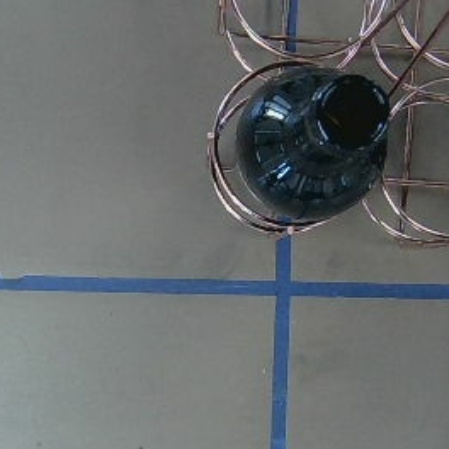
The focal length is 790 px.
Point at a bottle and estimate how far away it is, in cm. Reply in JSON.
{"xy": [313, 126], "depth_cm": 27.4}
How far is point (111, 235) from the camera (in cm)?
52.8
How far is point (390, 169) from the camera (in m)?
0.523
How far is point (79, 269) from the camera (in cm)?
52.8
